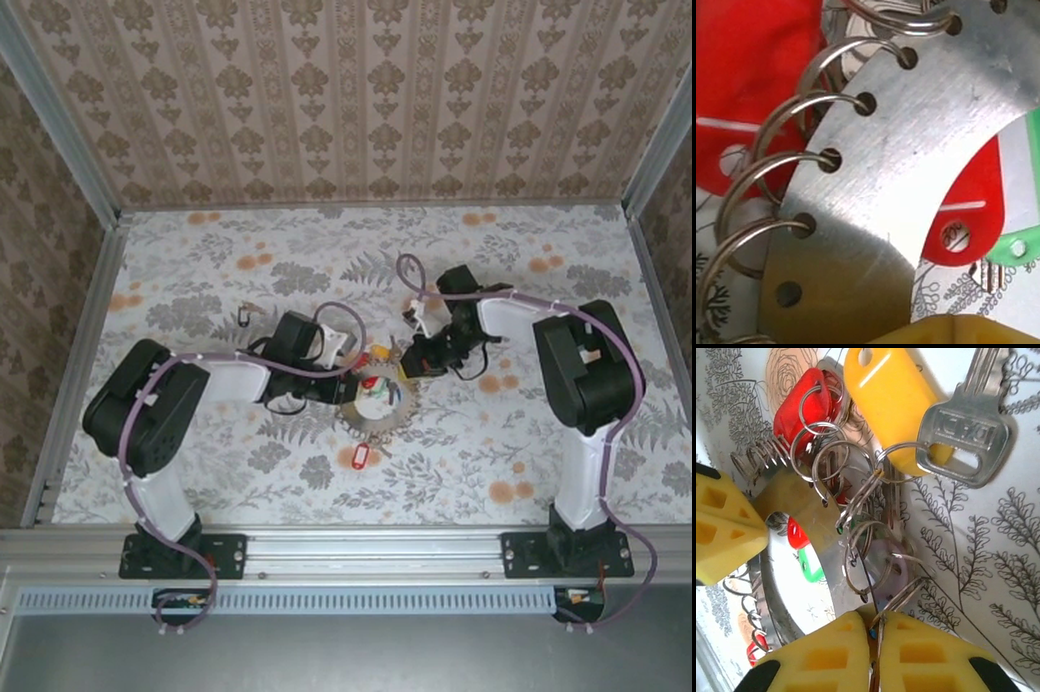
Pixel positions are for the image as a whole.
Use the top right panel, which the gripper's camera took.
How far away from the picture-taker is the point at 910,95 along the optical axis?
8.8cm

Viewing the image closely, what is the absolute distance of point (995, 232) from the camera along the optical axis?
10.1 centimetres

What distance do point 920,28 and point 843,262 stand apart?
4.5 centimetres

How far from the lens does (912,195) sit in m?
0.087

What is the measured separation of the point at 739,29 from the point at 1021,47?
0.055 metres

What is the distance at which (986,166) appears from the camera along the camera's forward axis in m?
0.100

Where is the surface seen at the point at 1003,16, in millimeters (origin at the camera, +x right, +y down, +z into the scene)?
(28, -32, 96)

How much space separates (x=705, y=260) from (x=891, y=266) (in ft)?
0.100

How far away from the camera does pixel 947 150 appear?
0.296ft

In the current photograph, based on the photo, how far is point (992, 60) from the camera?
0.312ft

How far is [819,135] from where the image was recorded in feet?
0.276

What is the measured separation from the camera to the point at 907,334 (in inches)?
3.23

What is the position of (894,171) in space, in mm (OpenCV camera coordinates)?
(5, 0, 86)

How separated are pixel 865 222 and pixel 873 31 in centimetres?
3.6
